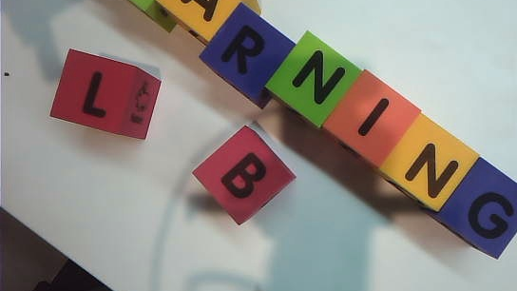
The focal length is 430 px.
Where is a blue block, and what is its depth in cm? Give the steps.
Location: (248, 48)
Edges: (230, 83), (274, 26)
Size in the image = √((274 − 230)² + (83 − 26)²) = 72 px
Actual size ≈ 5.1 cm
Depth = focal length × actual size ÷ size in the image = 430 × 5.1 ÷ 72 = 30.5 cm
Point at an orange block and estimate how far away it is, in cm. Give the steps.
Location: (373, 117)
Edges: (350, 147), (392, 89)
Size in the image = √((392 − 350)² + (147 − 89)²) = 72 px
Actual size ≈ 5.0 cm
Depth = focal length × actual size ÷ size in the image = 430 × 5.0 ÷ 72 = 29.9 cm
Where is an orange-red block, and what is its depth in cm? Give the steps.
Location: (105, 93)
Edges: (97, 128), (115, 61)
Size in the image = √((115 − 97)² + (128 − 61)²) = 69 px
Actual size ≈ 4.9 cm
Depth = focal length × actual size ÷ size in the image = 430 × 4.9 ÷ 69 = 30.5 cm
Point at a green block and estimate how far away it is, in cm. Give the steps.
Location: (314, 91)
Edges: (291, 108), (334, 50)
Size in the image = √((334 − 291)² + (108 − 50)²) = 72 px
Actual size ≈ 5.0 cm
Depth = focal length × actual size ÷ size in the image = 430 × 5.0 ÷ 72 = 29.9 cm
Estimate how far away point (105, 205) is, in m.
0.35
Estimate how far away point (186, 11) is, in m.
0.31
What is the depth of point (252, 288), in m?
0.35
